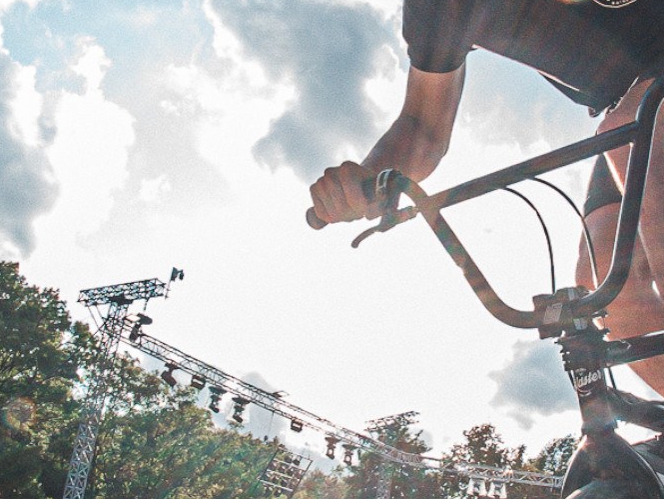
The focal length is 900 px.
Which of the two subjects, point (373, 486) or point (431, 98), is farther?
point (373, 486)

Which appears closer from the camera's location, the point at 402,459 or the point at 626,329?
the point at 626,329

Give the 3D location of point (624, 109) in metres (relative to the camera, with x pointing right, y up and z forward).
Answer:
(1.08, 0.52, 3.25)

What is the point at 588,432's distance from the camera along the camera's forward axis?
2.51 meters

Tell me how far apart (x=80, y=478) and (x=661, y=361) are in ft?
99.7

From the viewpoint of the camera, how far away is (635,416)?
276 centimetres

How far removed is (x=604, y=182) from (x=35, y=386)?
1658 inches

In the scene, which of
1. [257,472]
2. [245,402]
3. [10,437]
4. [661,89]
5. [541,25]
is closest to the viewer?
[661,89]

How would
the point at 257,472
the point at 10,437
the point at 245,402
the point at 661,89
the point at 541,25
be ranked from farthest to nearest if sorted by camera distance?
the point at 257,472
the point at 10,437
the point at 245,402
the point at 541,25
the point at 661,89

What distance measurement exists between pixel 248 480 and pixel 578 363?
2228 inches

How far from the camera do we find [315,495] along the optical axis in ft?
228

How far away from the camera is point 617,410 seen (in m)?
2.69

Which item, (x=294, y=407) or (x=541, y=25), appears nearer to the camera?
(x=541, y=25)

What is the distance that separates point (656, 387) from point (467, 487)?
5727cm

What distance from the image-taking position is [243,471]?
57.0 metres

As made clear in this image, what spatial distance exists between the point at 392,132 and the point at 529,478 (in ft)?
105

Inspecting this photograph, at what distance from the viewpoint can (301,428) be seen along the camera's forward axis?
3217cm

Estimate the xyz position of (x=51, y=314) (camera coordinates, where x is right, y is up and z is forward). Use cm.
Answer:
(-1310, -312, 4373)

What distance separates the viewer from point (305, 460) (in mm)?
48622

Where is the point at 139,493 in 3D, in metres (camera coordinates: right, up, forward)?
(-10.35, -13.28, 49.48)

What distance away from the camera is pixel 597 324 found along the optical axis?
8.79ft

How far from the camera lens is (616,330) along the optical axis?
360 cm

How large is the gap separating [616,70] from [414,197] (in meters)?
1.22
